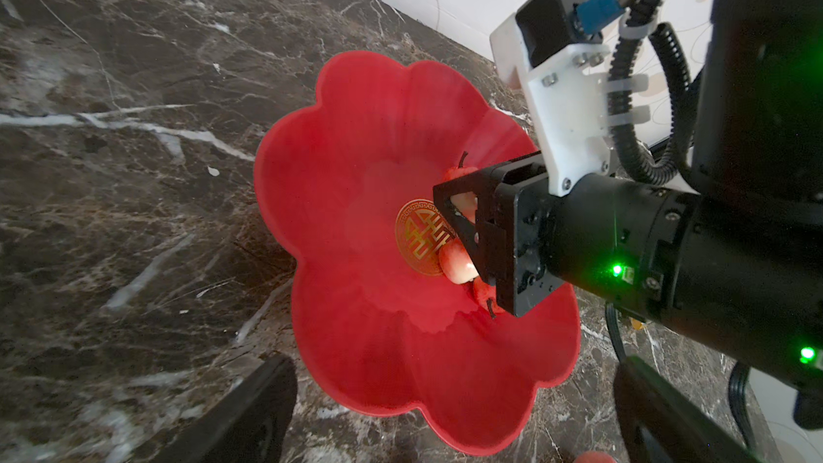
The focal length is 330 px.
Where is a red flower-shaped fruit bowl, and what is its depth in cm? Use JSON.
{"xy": [404, 346], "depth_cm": 20.3}
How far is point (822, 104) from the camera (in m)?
0.083
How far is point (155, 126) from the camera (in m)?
0.184
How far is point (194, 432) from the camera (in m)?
0.067
